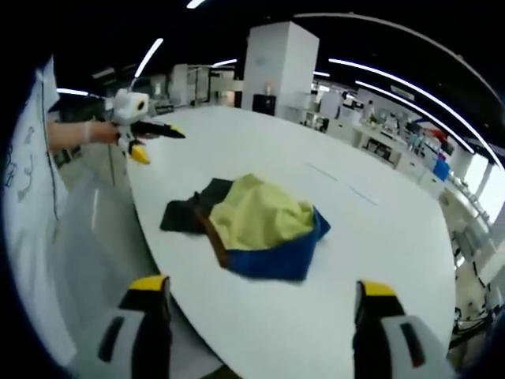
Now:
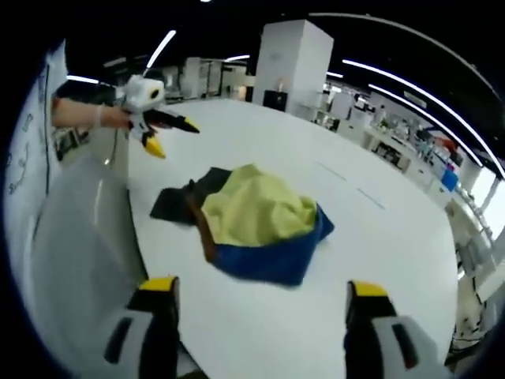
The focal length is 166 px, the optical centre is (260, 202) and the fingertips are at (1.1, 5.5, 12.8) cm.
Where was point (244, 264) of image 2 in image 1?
[254, 266]
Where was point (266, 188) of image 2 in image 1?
[267, 196]
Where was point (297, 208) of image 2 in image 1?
[297, 213]
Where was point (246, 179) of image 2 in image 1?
[248, 189]
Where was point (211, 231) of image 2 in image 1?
[221, 239]
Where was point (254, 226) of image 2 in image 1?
[260, 231]
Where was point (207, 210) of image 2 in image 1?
[214, 220]
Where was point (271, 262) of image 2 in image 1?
[278, 262]
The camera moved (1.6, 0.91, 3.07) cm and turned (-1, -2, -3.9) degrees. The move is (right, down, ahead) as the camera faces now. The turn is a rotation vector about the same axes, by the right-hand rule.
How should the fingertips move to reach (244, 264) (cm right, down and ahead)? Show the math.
Match in image 1: (254, 266)
Lens distortion: small
Without the rotation = (254, 266) rotated by (1, 2, 3.9) degrees = (256, 262)
Disparity in x = 256 - 244 = 12 px
Pixels from centre = 256 - 260 = -4 px
Depth = (focal length × move right - pixels from centre × move ahead) / disparity = (166 × 1.6 - (-4) × 3.07) / 12 = (265.6 - (-12.28)) / 12 = 277.88 / 12 = 23.2 cm
Right of the camera ≈ -2.4 cm
Down from the camera ≈ 9.0 cm
From the fingertips = (right, down, depth) - fingertips = (-2.4, 9.0, 23.2) - (1.1, 5.5, 12.8) = (-3.5, 3.5, 10.4) cm
Between the fingers? no
